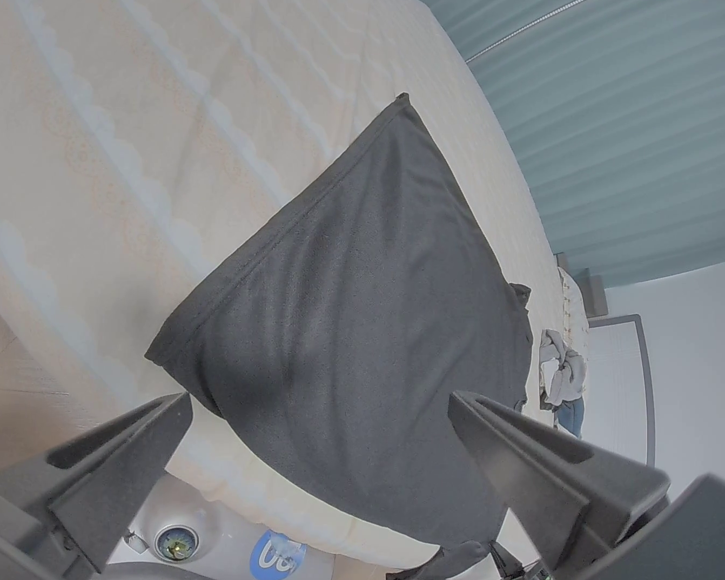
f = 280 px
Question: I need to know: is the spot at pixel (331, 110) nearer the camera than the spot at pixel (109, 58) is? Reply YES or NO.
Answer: NO

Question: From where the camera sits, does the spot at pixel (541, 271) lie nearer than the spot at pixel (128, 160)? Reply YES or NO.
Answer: NO

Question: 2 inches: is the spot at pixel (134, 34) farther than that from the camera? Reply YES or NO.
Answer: YES

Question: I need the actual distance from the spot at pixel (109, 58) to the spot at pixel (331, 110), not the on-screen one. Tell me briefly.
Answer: ~7.7 inches

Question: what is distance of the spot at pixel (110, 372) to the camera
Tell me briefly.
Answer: 3.9 inches, roughly.

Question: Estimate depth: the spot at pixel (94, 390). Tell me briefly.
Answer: 3.6 inches or so.

